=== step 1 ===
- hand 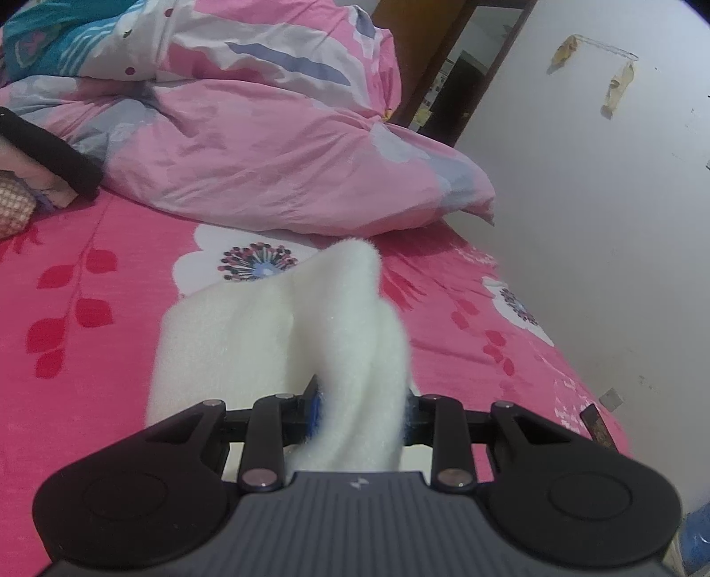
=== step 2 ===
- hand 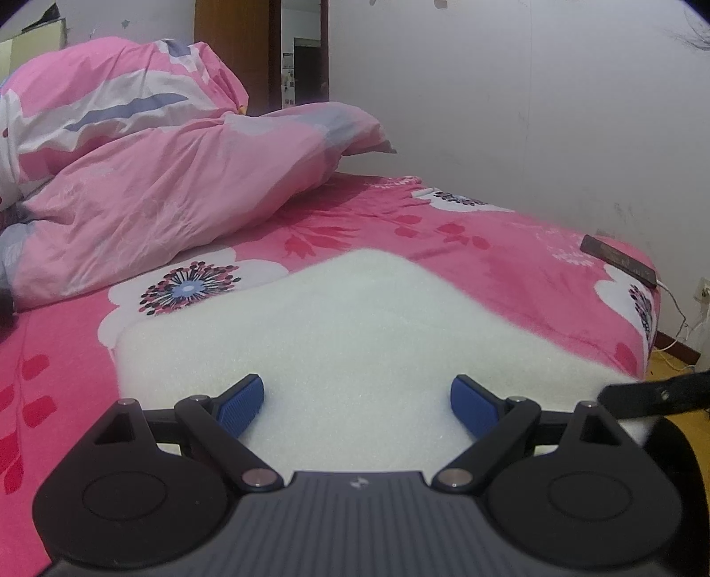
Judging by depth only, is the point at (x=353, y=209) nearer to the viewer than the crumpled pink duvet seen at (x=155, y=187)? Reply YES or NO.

NO.

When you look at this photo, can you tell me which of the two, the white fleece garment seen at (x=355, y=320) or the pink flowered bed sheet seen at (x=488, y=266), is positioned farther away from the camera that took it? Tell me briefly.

Farther: the pink flowered bed sheet

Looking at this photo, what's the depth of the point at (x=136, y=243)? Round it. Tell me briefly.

Roughly 15 inches.

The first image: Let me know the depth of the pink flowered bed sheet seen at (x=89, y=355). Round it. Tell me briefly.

About 9 inches from the camera.

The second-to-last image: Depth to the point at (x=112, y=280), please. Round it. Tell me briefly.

12 inches or so.

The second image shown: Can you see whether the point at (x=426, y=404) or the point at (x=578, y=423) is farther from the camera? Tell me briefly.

The point at (x=426, y=404) lies farther out.

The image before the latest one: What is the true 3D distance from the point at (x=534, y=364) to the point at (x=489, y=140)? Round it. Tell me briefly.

About 66 inches, straight-line.

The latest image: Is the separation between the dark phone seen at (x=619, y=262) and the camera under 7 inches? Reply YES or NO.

NO.

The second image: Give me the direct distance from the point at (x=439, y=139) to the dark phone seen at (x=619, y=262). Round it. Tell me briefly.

I'd say 50 inches.

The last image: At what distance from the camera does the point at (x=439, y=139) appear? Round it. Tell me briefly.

Somewhere near 57 inches.

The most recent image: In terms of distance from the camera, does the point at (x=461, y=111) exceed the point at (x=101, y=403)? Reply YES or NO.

YES.

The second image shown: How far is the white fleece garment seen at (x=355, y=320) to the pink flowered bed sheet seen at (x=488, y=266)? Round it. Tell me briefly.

Straight line: 11 inches.

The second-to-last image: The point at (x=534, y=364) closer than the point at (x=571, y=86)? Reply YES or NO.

YES.

